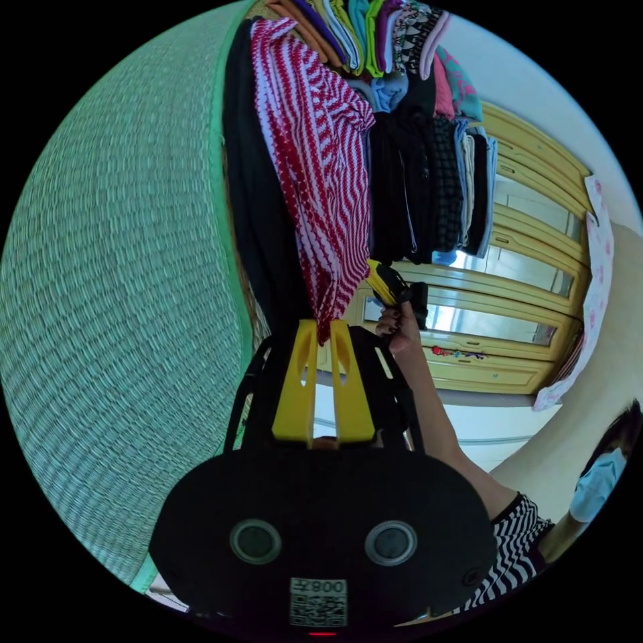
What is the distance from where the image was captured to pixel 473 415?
1591 mm

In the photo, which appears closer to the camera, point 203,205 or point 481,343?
point 203,205

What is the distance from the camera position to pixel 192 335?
0.141 meters

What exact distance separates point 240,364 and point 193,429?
0.294 feet

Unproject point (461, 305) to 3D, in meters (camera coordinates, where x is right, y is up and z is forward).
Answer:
(1.116, 0.182, 1.299)

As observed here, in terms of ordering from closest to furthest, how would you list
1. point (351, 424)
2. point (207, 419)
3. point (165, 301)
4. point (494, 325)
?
point (351, 424) → point (165, 301) → point (207, 419) → point (494, 325)

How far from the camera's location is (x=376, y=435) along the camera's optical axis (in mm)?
62

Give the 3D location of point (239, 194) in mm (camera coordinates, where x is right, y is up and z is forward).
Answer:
(-87, 135, 151)

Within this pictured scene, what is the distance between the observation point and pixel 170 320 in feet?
0.390

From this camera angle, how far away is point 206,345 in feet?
0.515

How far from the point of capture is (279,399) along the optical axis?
7.4 centimetres

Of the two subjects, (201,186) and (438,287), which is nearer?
(201,186)

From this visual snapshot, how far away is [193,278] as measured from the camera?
0.135m

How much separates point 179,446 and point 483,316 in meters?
1.890

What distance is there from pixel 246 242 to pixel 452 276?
1527mm

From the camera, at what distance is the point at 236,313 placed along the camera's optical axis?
192 mm

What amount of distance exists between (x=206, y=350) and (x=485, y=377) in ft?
7.371

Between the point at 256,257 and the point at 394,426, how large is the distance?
0.199 meters

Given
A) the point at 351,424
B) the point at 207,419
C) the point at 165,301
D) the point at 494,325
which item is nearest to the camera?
the point at 351,424

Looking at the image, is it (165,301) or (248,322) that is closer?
(165,301)

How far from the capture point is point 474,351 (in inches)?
55.64

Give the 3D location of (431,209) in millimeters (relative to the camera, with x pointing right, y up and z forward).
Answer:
(420, 465, 588)

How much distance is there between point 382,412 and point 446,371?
1.955m
